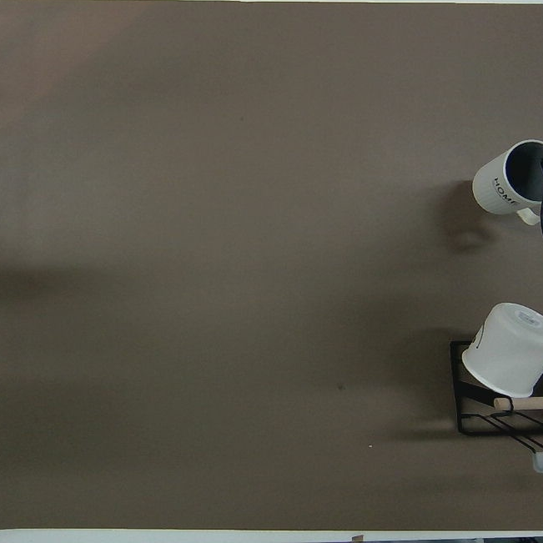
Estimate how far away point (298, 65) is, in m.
0.89
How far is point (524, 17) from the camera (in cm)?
88.9
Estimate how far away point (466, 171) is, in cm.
87.3
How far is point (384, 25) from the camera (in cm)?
88.8
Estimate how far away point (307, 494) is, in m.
0.81
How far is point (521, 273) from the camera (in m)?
0.85
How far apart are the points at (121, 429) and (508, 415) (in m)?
0.56
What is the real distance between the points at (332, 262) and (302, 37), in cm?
35.4
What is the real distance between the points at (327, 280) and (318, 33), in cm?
38.4
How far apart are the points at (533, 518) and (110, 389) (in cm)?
63.2
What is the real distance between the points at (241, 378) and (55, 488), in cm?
30.7
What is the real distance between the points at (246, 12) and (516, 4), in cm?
42.3
